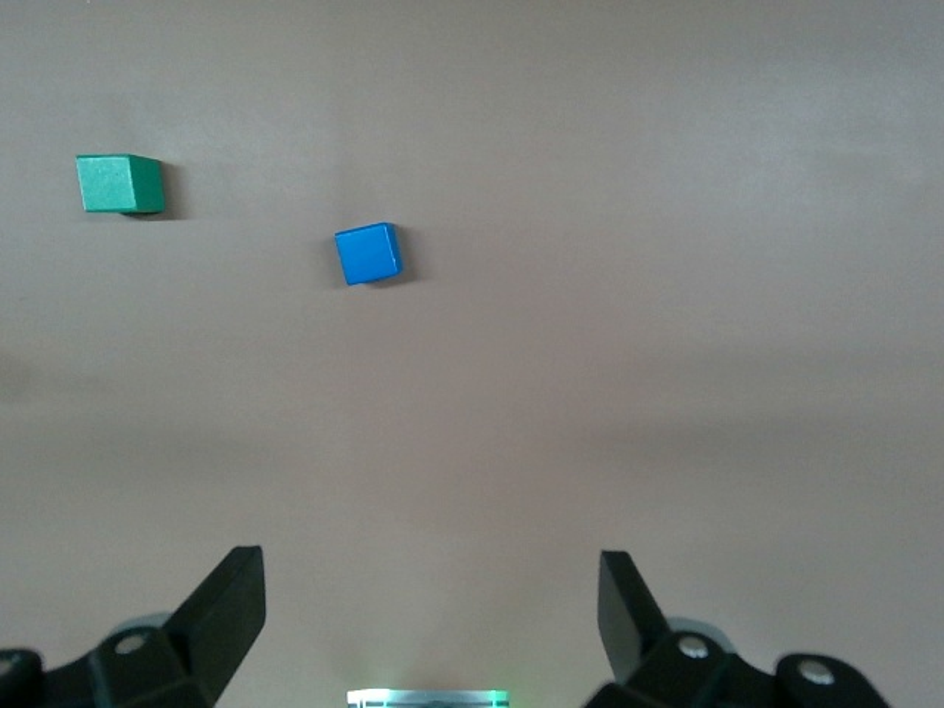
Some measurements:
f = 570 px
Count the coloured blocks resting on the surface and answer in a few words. Two blocks.
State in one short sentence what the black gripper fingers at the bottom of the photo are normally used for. They are used for grasping and holding objects.
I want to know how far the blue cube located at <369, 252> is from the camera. Approximately 52.7 centimetres.
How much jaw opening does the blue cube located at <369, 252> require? That'd be about 5.6 centimetres.
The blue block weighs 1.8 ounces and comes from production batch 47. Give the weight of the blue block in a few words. 1.8 ounces
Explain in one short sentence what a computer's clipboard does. It temporarily stores copied or cut data so it can be pasted elsewhere.
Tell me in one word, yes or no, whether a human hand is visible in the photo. No
